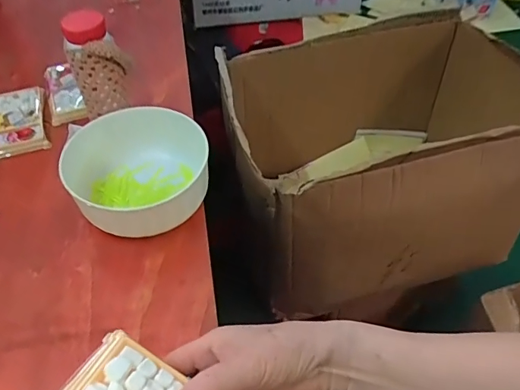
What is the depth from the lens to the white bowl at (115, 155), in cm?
53.3
